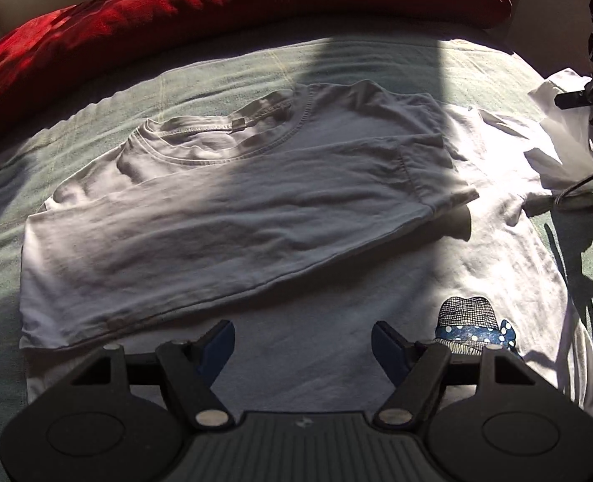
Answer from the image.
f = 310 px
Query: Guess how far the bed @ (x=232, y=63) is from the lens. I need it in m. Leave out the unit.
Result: 0.379
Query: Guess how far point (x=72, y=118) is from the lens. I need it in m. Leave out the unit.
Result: 0.349
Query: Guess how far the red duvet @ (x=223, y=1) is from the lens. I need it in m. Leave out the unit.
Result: 0.385
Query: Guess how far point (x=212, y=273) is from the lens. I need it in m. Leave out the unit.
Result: 0.207
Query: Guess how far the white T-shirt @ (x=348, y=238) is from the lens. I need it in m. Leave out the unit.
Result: 0.217
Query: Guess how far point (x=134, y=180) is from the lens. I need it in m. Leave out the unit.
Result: 0.266
